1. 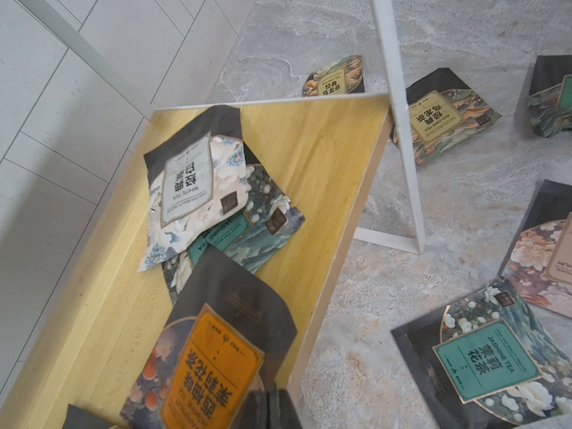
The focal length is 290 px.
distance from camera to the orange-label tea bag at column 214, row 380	4.2 in
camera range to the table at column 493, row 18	12.6 in
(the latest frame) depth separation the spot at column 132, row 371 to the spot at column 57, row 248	10.5 in
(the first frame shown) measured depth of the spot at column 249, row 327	4.4 in
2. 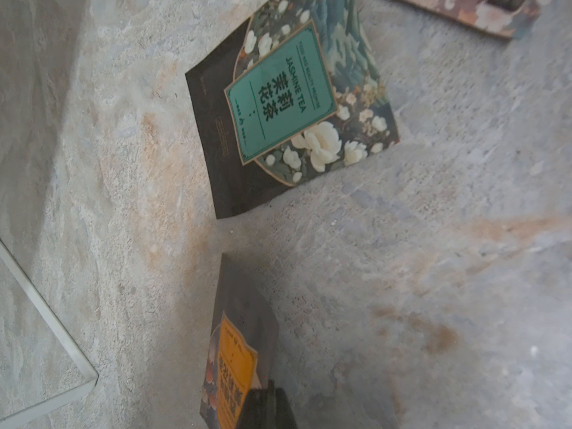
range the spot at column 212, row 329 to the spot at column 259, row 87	4.6 in
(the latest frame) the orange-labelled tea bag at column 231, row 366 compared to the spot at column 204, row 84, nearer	The orange-labelled tea bag at column 231, row 366
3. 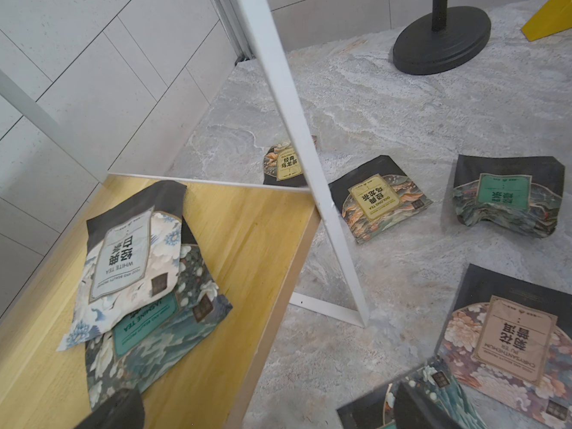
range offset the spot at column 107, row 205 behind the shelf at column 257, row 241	2.7 in
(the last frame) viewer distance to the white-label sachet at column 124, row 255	6.0 in
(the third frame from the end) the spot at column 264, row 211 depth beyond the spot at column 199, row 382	1.0 in
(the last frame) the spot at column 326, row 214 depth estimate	5.3 in
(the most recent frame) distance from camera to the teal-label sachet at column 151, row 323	4.8 in
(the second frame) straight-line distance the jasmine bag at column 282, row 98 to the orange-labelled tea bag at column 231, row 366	4.6 in
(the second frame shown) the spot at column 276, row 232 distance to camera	5.3 in
